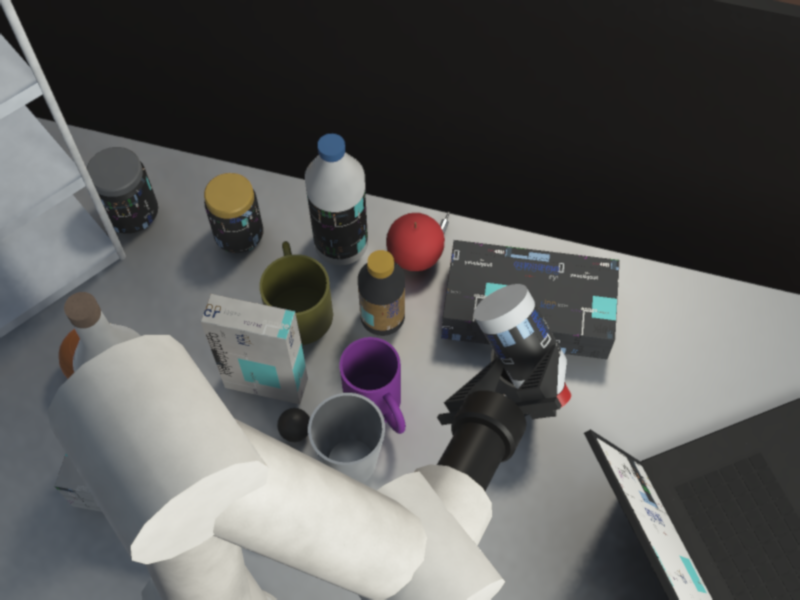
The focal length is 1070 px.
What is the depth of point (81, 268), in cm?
134.4
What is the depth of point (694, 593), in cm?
106.2
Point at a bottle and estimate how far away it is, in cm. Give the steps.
Location: (337, 203)
Edge pixels: (308, 201), (365, 197)
Size in the image = sqrt((365 - 308)^2 + (201 - 197)^2) = 57 px
True size: about 6.7 cm
Distance = focal length * true size / size in the image = 1070 * 6.7 / 57 = 125.8 cm
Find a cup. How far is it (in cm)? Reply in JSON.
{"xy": [348, 434], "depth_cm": 123.9}
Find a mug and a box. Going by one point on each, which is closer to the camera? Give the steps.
Mug: pixel (299, 292), depth: about 134.1 cm
Box: pixel (256, 348), depth: about 115.7 cm
Compare the depths: 115.7 < 134.1
Closer to the camera: box
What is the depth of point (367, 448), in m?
1.244
